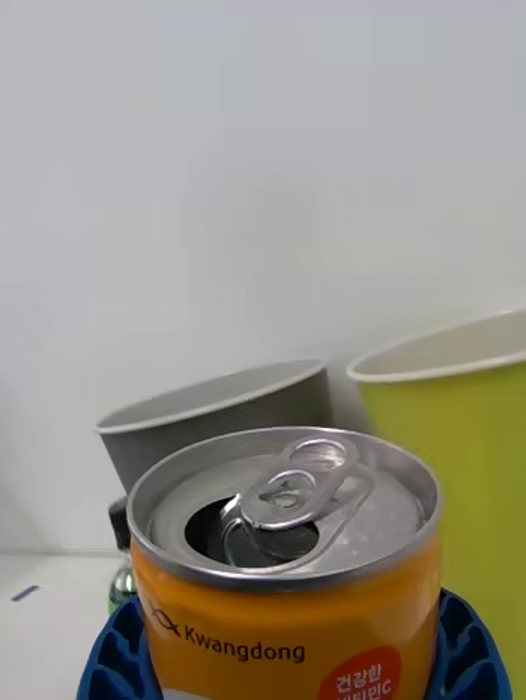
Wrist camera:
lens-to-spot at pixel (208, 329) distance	64.1 cm.
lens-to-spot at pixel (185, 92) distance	59.0 cm.
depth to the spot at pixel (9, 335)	83.1 cm.
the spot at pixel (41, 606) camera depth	73.9 cm.
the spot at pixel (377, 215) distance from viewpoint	50.9 cm.
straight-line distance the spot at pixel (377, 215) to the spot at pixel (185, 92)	23.1 cm.
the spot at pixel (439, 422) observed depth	31.8 cm.
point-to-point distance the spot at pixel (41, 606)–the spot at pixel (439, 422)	63.6 cm.
